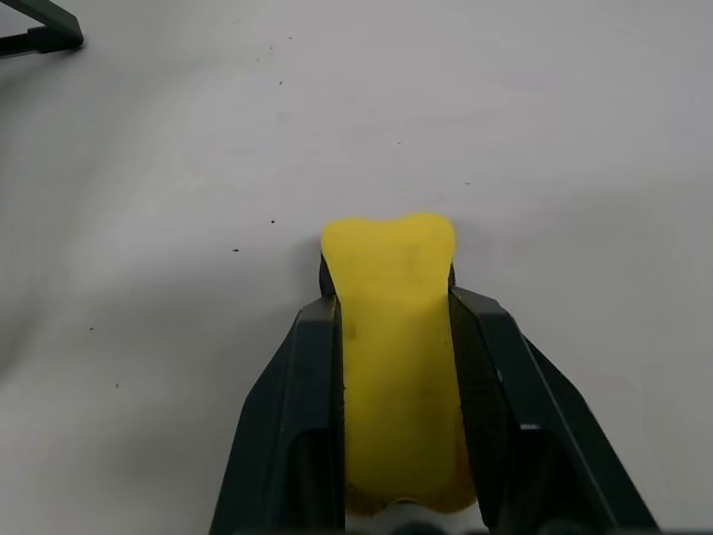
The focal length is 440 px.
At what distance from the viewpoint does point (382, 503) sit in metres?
0.079

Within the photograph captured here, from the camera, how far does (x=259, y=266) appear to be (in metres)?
0.134

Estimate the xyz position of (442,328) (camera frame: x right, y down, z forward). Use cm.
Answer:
(2.0, 1.3, 9.3)

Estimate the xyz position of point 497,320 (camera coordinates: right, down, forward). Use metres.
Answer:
(0.025, 0.009, 0.076)

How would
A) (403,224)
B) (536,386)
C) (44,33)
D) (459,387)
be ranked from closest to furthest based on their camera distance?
(536,386), (459,387), (403,224), (44,33)

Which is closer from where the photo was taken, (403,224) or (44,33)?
(403,224)

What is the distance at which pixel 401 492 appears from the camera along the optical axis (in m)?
0.079

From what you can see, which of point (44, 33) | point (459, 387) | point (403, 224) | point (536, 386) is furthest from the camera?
point (44, 33)

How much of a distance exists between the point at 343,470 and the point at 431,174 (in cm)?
10.3

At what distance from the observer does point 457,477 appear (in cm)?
8.0

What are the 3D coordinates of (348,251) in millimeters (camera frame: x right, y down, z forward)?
(-1, -4, 105)

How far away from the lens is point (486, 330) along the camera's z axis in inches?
2.89

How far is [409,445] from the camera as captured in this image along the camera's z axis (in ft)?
0.272

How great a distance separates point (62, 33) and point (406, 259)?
0.180m

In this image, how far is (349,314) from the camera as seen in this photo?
3.75 inches

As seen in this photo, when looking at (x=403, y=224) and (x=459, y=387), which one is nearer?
(x=459, y=387)

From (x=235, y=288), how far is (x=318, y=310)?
0.053 metres

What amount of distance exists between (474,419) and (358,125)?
0.384 ft

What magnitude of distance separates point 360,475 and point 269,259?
2.87 inches

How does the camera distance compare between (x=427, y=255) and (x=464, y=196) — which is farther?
(x=464, y=196)

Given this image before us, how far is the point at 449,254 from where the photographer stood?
0.106 m

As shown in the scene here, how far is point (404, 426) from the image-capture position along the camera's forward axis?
8.4cm
